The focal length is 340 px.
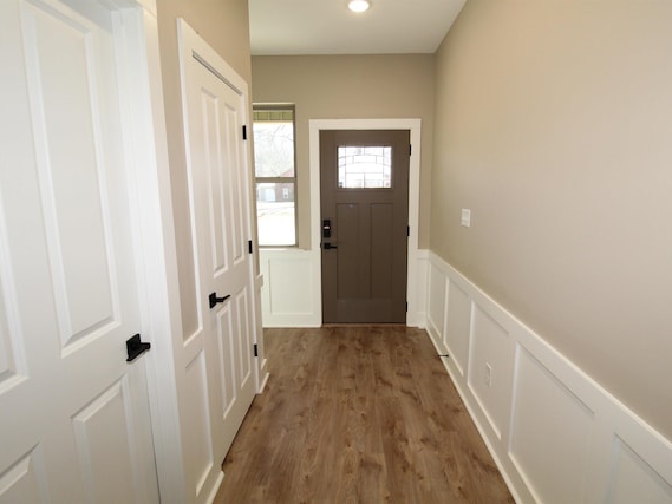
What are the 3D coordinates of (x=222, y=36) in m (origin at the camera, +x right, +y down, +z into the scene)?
(-0.61, -1.16, 1.88)

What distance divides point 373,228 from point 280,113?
5.04 ft

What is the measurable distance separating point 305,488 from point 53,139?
70.7 inches

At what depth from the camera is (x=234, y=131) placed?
2.08 metres

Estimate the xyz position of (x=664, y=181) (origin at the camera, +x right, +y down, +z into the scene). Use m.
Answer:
(0.84, -0.18, 0.86)

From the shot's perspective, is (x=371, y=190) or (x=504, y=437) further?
(x=371, y=190)

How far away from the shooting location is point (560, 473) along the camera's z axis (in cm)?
130

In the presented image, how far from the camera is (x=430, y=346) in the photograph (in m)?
3.30

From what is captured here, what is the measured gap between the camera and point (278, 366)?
9.76 ft

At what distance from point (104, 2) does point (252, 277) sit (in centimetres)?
161

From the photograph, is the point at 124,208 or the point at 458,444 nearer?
the point at 124,208

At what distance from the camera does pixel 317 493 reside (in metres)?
1.71

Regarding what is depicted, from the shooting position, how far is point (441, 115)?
3.16m

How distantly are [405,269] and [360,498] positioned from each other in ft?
7.72

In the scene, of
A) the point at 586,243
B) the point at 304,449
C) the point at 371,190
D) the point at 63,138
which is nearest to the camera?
the point at 63,138

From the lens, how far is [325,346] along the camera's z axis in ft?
10.9

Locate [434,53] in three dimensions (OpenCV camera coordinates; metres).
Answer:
(0.97, -1.95, 3.35)

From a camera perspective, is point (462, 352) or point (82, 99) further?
point (462, 352)

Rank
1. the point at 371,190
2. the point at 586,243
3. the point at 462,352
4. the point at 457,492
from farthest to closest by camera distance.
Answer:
the point at 371,190 > the point at 462,352 > the point at 457,492 > the point at 586,243

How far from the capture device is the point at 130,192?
121cm

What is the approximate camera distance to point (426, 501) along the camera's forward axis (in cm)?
166

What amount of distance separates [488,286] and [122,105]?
1971mm

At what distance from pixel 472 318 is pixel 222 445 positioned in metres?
1.70
